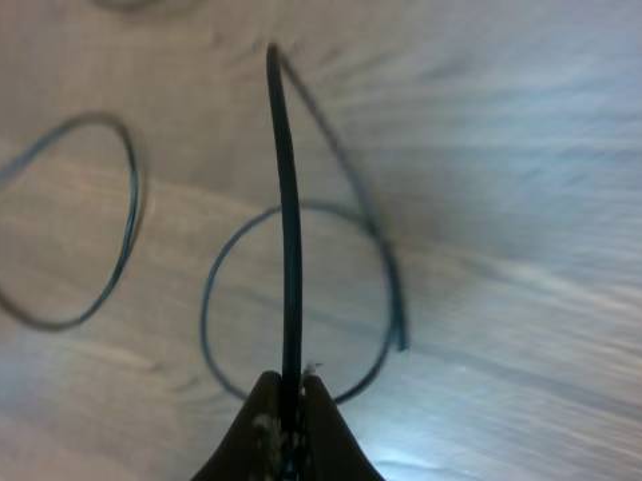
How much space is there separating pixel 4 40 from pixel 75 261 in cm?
21.1

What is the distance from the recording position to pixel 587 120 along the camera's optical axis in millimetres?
277

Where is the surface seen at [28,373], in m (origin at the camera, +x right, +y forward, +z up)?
(-0.297, 0.422, -0.136)

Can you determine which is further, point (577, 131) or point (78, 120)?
point (78, 120)

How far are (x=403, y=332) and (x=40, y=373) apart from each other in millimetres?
361

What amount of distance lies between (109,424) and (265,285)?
22.1 cm

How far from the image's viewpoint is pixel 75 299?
39.4 cm

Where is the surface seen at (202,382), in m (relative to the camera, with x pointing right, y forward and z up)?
(-0.103, 0.372, -0.124)

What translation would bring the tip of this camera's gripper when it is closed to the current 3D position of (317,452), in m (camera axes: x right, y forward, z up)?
(0.006, -0.034, 0.004)

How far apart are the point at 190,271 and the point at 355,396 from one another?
0.167 metres

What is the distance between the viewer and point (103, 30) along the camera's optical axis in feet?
1.147

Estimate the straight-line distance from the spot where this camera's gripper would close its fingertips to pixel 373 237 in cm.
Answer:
23.1

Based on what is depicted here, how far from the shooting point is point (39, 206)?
0.390 meters

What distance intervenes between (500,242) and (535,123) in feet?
0.260

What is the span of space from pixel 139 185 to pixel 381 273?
0.214 metres

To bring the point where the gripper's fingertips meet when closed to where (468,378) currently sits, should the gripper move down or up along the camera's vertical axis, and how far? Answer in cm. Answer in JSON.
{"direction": "down", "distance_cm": 6.5}

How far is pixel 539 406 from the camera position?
1.009 ft

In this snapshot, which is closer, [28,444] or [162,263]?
[162,263]

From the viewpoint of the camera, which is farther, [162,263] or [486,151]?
[162,263]

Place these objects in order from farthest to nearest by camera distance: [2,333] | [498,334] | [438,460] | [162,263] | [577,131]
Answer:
[2,333], [162,263], [438,460], [498,334], [577,131]

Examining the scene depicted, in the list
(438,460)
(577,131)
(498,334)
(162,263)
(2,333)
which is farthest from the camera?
(2,333)

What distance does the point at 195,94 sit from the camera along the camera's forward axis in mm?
337

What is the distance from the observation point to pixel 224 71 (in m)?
0.329

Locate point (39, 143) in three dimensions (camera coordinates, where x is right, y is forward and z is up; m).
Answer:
(-0.258, 0.381, 0.089)

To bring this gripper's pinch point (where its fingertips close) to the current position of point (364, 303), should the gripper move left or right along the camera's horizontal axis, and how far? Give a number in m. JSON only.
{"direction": "right", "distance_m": 0.039}

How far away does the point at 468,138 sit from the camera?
29.5 cm

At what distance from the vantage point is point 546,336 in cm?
30.0
